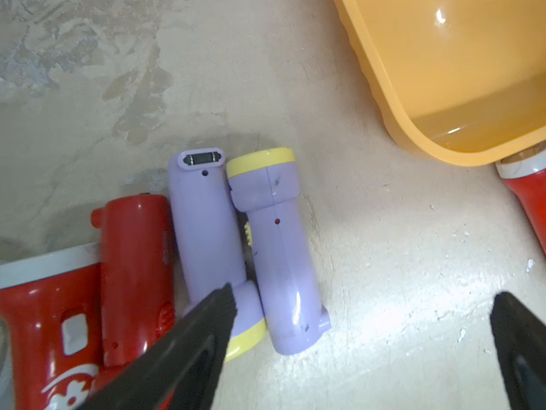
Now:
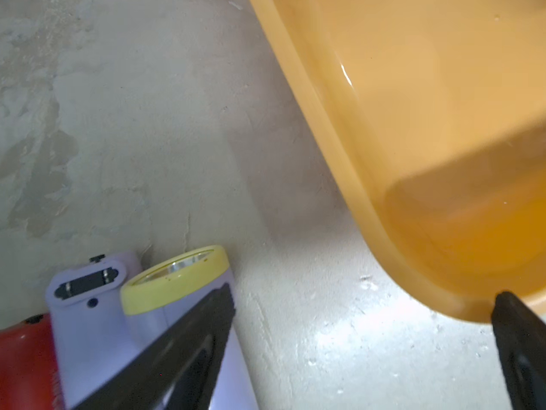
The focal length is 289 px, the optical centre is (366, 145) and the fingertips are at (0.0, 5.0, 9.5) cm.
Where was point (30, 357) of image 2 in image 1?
[145, 219]
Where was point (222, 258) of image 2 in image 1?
[292, 154]
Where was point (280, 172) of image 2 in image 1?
[326, 108]
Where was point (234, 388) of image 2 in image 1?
[297, 249]
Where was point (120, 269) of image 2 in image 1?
[222, 154]
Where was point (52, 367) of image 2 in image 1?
[163, 226]
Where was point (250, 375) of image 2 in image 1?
[306, 247]
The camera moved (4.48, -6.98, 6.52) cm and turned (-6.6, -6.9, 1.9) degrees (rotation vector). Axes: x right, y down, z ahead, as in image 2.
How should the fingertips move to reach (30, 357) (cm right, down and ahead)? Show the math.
Same point in image 1: (145, 219)
Lens distortion: small
With the camera's turn undone = (145, 219) rotated by (6.6, 6.9, -1.9) degrees = (202, 186)
Shift in x = 202 − 30 = 172 px
Pixels from centre = 202 − 366 = -164 px
Depth = (focal length × move right − pixels from centre × move ahead) / shift = (289 × 4.48 − (-164) × 6.52) / 172 = (1294.72 − (-1069.28)) / 172 = 2364 / 172 = 13.7 cm
Right of the camera ≈ -16.0 cm
Down from the camera ≈ 9.5 cm
Offset = (right, down, depth) − fingertips = (-16.0, 9.5, 13.7) − (0.0, 5.0, 9.5) = (-16.0, 4.5, 4.2) cm
Between the fingers? no
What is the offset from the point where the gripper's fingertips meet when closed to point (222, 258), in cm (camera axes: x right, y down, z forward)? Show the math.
Same point in image 1: (292, 154)
Lens distortion: small
With the camera's turn undone = (292, 154) rotated by (6.6, 6.9, -1.9) degrees = (328, 123)
Shift in y = 123 − 258 = -135 px
Pixels from centre = 123 − 145 = -22 px
Depth = (focal length × move down − pixels from centre × move ahead) / shift = (289 × (-6.98) − (-22) × 6.52) / (-135) = (-2017.22 − (-143.44)) / (-135) = -1873.78 / (-135) = 13.9 cm
Right of the camera ≈ -6.9 cm
Down from the camera ≈ 5.1 cm
Offset = (right, down, depth) − fingertips = (-6.9, 5.1, 13.9) − (0.0, 5.0, 9.5) = (-6.9, 0.1, 4.4) cm
Between the fingers? no
